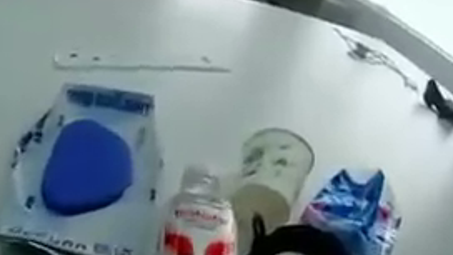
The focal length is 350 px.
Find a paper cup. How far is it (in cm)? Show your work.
Position in the image: (277, 157)
Edge pixels: (238, 178), (294, 202)
Apparent span = √((294 − 238)² + (202 − 178)²) = 61 px
True span ≈ 5.3 cm
Distance from the camera = focal length × true span ÷ apparent span = 350 × 5.3 ÷ 61 = 30.4 cm
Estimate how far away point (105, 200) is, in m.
0.278
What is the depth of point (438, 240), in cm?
38.9
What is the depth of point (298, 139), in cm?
32.7
